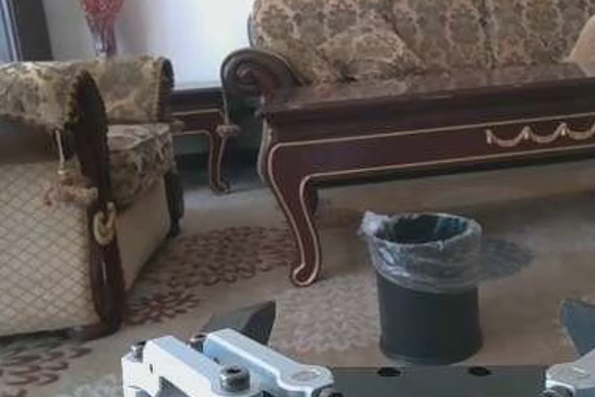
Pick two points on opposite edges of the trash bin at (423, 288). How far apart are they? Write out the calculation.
True span ≈ 20.1 cm
Opposite edges: (378, 288), (476, 288)
Span in the image = 476 - 378 = 98 px
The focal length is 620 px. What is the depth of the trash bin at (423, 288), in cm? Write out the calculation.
Distance = focal length * true span / span in the image = 620 * 20.1 / 98 = 127.2 cm
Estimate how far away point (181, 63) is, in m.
3.530
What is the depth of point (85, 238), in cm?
144.2
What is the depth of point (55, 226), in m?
1.410
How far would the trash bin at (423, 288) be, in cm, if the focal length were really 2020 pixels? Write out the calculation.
Distance = focal length * true span / span in the image = 2020 * 20.1 / 98 = 414.3 cm
